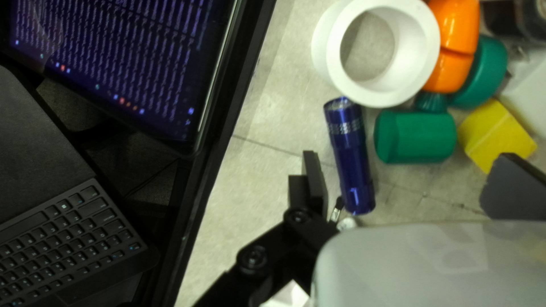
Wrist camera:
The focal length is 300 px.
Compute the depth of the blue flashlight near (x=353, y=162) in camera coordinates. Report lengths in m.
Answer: I'd estimate 0.22 meters.
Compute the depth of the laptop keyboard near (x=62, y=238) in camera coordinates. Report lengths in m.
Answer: I'd estimate 0.43 meters.
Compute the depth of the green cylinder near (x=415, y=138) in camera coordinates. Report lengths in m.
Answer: I'd estimate 0.20 meters.
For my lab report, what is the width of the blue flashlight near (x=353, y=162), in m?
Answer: I'd put it at 0.02 meters.
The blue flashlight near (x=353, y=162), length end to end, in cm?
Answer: It's about 9 centimeters long.
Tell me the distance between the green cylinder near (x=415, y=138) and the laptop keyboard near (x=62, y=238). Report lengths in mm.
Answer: Around 468 millimeters, point to point.
